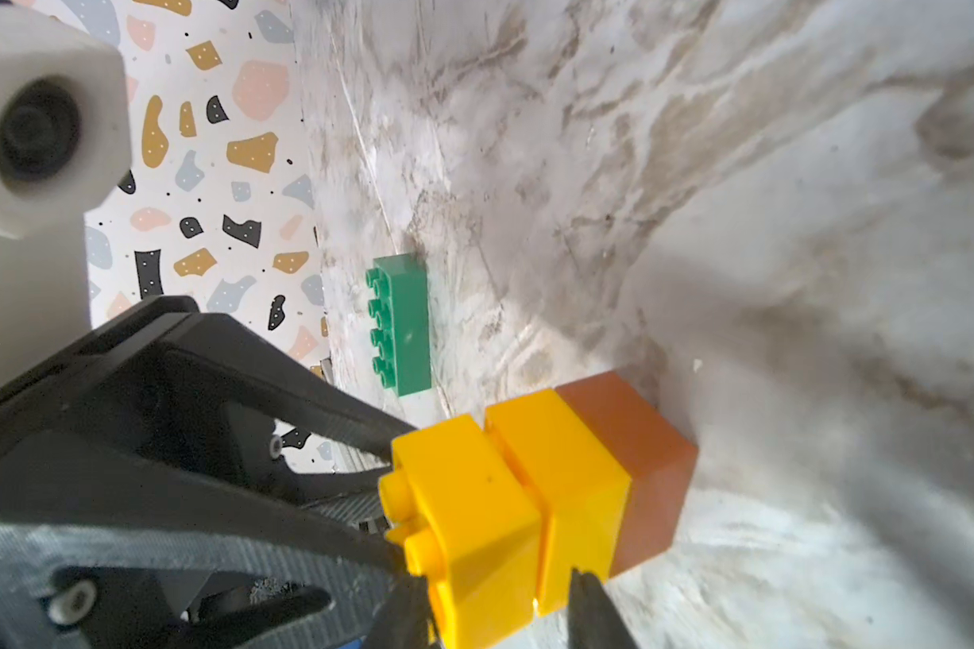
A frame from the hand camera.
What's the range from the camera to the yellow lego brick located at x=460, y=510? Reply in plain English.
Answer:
The distance from the camera to the yellow lego brick located at x=460, y=510 is 4.0 inches.
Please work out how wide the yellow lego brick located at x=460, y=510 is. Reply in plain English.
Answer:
A grasp on the yellow lego brick located at x=460, y=510 requires a jaw opening of about 1.0 inches.
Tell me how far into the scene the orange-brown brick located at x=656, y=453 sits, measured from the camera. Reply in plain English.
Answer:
The scene depth at the orange-brown brick located at x=656, y=453 is 4.6 inches.
